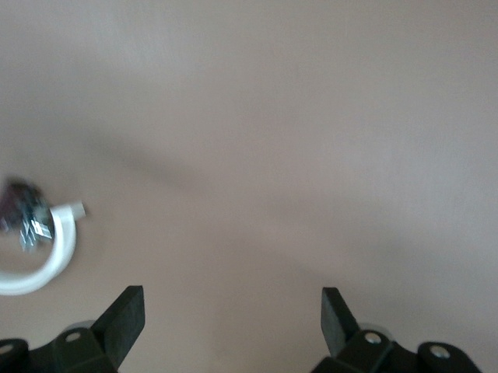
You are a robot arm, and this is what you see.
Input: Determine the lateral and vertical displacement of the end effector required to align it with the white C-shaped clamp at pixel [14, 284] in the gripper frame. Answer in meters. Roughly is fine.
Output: left 0.29m, down 0.08m
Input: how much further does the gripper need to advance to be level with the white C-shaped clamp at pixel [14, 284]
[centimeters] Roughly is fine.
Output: 21cm
